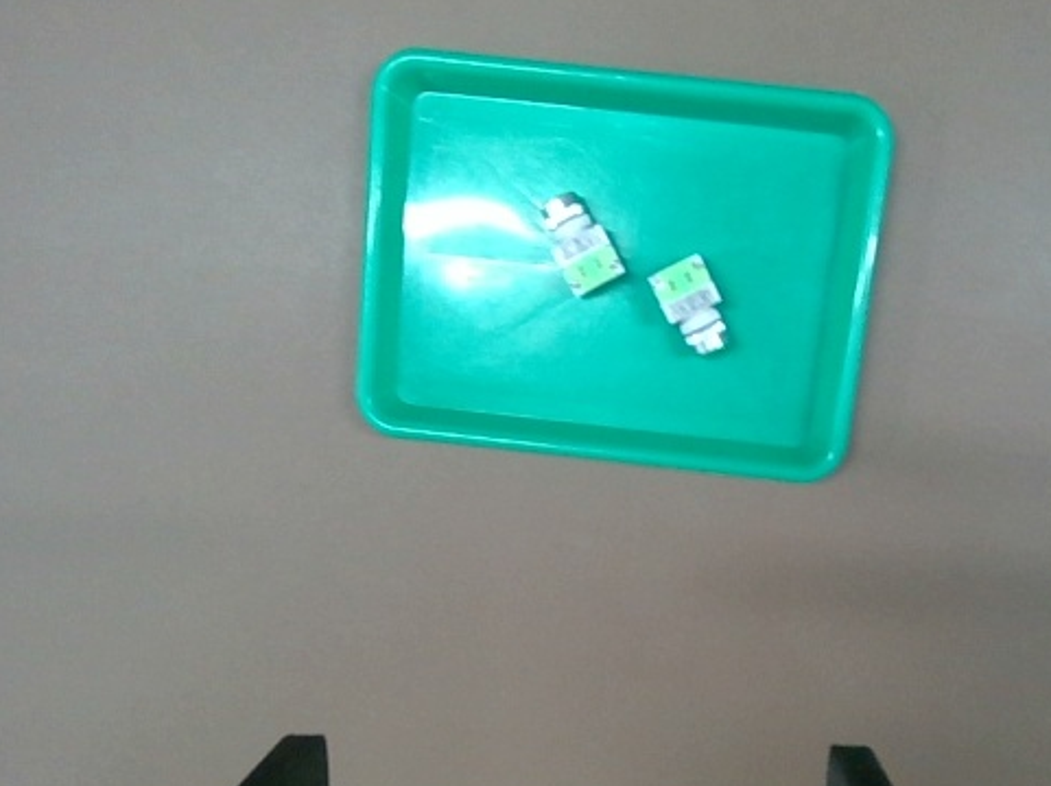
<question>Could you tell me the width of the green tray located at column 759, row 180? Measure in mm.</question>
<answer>335 millimetres.</answer>
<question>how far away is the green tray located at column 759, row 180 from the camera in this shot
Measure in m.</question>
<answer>0.570 metres.</answer>
